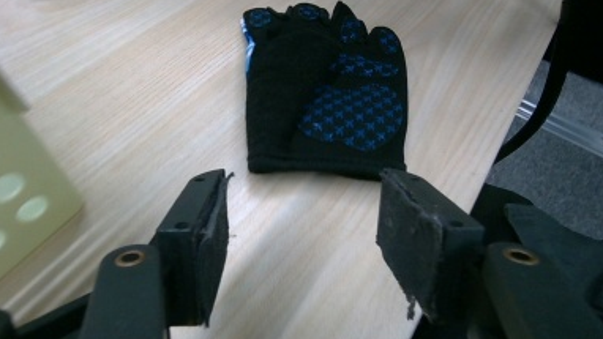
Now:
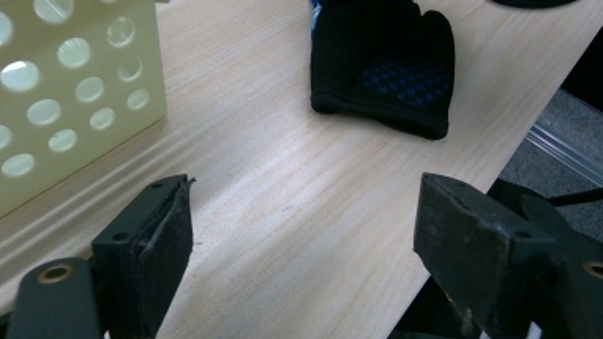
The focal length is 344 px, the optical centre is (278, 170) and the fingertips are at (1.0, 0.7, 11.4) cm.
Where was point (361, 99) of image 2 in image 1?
[302, 154]
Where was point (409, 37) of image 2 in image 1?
[355, 63]
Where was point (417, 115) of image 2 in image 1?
[368, 164]
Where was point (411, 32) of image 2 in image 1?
[356, 56]
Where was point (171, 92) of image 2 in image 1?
[89, 175]
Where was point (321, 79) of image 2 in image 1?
[255, 138]
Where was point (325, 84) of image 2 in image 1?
[260, 143]
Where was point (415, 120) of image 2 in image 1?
[367, 170]
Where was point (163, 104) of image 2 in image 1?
[79, 194]
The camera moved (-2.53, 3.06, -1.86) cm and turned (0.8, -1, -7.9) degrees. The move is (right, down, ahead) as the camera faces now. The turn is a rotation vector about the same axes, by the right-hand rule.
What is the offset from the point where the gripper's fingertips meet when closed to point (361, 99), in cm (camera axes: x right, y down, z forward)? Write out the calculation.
In image 1: (302, 154)
Lens distortion: small
With the camera's turn undone = (302, 154) rotated by (-0.8, 1, 7.9) degrees = (310, 163)
Shift in y = 163 - 99 = 64 px
Pixels from centre = 163 - 170 = -7 px
Depth = (focal length × move down - pixels from centre × move ahead) / shift = (344 × 3.06 - (-7) × (-1.86)) / 64 = (1052.64 - 13.02) / 64 = 1039.62 / 64 = 16.2 cm
Right of the camera = (x - centre x) × depth / focal length = (361 - 278) × 16.2 / 344 = 3.9 cm
Down from the camera = (y - centre y) × depth / focal length = (99 - 170) × 16.2 / 344 = -3.3 cm
From the fingertips = (right, down, depth) - fingertips = (3.9, -3.3, 16.2) - (1.0, 0.7, 11.4) = (2.9, -4.0, 4.8) cm
Would the fingertips close on that exact spot? no
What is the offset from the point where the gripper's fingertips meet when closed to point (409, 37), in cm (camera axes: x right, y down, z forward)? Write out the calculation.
In image 1: (355, 63)
Lens distortion: small
With the camera's turn undone = (355, 63) rotated by (-0.8, 1, 7.9) degrees = (375, 80)
Shift in y = 80 - 37 = 43 px
Pixels from centre = 80 - 170 = -90 px
Depth = (focal length × move down - pixels from centre × move ahead) / shift = (344 × 3.06 - (-90) × (-1.86)) / 43 = (1052.64 - 167.4) / 43 = 885.24 / 43 = 20.6 cm
Right of the camera = (x - centre x) × depth / focal length = (409 - 278) × 20.6 / 344 = 7.8 cm
Down from the camera = (y - centre y) × depth / focal length = (37 - 170) × 20.6 / 344 = -8.0 cm
From the fingertips = (right, down, depth) - fingertips = (7.8, -8.0, 20.6) - (1.0, 0.7, 11.4) = (6.8, -8.7, 9.2) cm
Would the fingertips close on that exact spot? no
